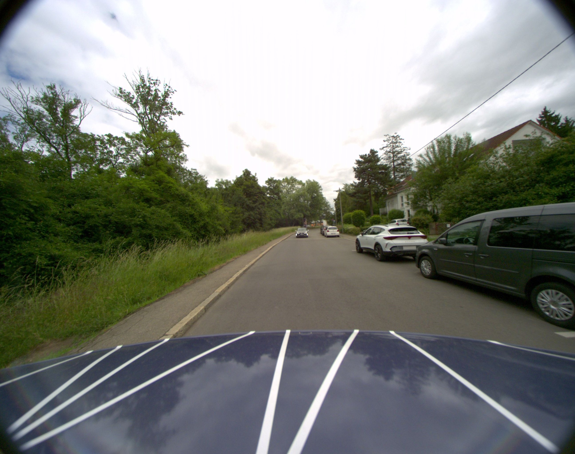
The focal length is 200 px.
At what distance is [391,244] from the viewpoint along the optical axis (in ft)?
24.7

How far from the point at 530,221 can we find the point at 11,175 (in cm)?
1264

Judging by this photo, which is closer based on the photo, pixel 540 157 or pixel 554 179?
pixel 554 179

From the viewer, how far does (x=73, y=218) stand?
8.60 metres

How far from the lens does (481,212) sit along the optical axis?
31.5 feet

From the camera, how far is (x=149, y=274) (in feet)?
19.2

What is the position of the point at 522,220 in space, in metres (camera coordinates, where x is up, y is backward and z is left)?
(0.15, -3.36, -3.90)

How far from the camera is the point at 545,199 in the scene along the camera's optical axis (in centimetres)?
742

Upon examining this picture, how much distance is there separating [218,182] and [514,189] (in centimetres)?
3104

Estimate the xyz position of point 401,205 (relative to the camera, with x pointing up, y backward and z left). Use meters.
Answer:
(4.42, -37.17, -20.86)

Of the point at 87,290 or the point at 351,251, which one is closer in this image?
the point at 87,290

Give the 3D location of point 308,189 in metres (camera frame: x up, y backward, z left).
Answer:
(15.48, -78.28, -7.79)

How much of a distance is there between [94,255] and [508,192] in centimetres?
1842

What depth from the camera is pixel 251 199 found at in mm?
29688

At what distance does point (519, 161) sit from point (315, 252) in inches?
394

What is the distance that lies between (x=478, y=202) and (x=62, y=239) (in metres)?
17.4

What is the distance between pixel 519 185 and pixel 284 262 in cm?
1092

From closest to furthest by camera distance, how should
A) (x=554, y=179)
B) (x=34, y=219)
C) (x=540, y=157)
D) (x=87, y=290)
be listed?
(x=87, y=290)
(x=34, y=219)
(x=554, y=179)
(x=540, y=157)

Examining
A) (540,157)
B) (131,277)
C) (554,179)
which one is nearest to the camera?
(131,277)

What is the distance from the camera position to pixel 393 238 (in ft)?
24.6

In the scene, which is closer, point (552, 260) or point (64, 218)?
point (552, 260)

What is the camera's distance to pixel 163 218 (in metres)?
10.7

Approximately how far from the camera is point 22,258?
232 inches
